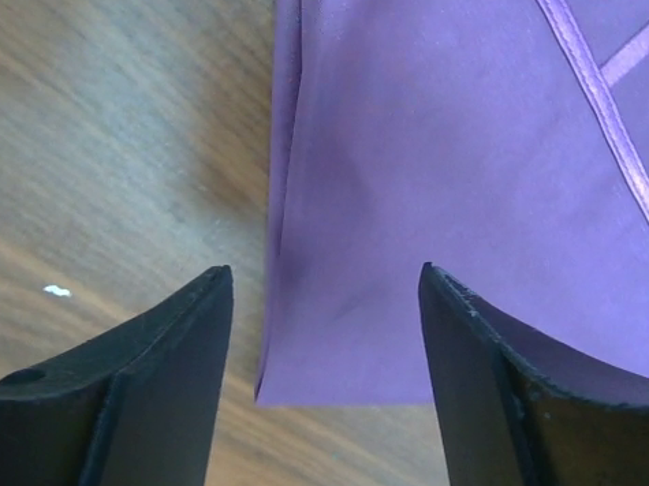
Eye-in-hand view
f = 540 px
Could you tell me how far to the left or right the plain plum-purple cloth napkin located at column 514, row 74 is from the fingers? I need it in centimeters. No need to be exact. 6 centimeters right
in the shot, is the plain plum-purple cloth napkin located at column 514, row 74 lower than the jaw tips no
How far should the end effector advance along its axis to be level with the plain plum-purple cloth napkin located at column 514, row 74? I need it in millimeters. 67 millimeters
